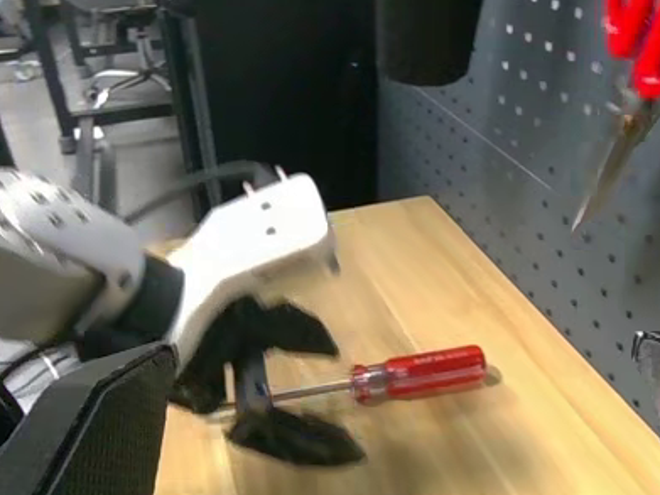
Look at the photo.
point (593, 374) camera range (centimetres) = 41.4
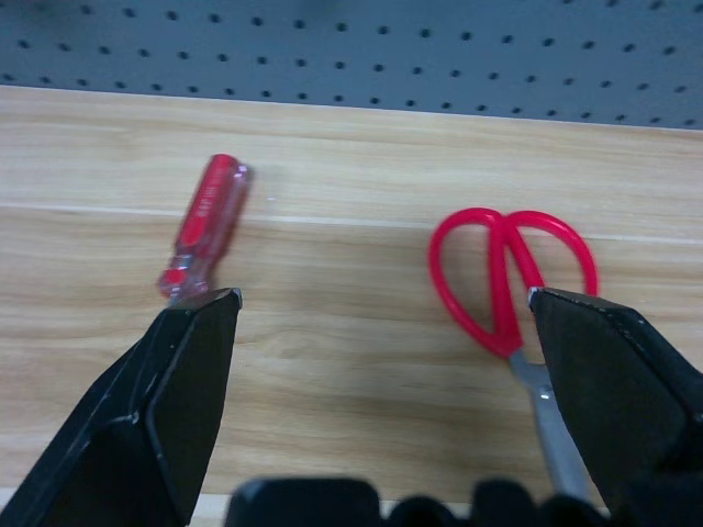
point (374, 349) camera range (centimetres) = 20.6
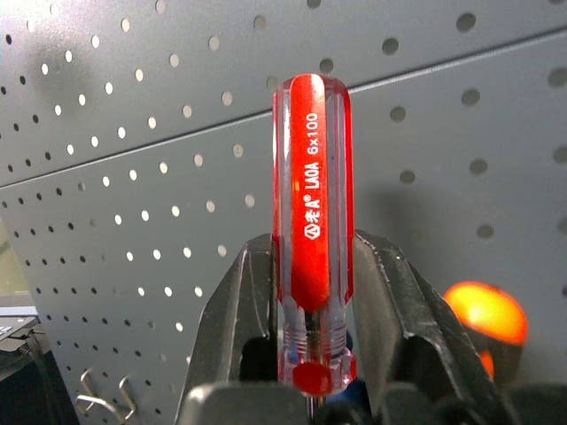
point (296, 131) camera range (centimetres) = 9.3
